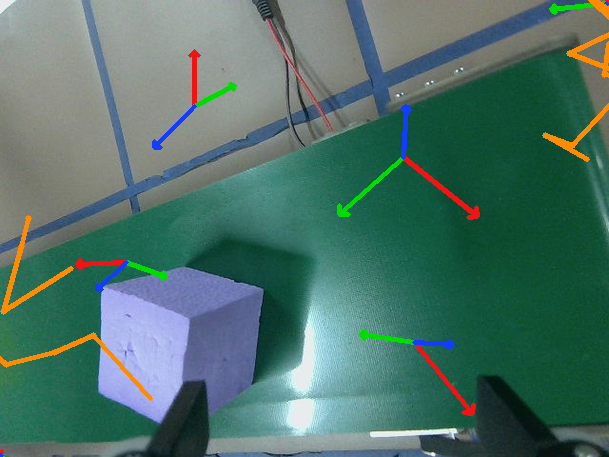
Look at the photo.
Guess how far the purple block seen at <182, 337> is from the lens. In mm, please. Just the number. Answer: 201
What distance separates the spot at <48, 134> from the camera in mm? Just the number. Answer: 443
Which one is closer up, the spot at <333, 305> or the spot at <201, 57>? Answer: spot at <333, 305>
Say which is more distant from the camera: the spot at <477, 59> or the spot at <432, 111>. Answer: spot at <477, 59>
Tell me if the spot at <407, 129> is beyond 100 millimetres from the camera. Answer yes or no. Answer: yes
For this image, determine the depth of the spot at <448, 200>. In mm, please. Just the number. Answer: 202
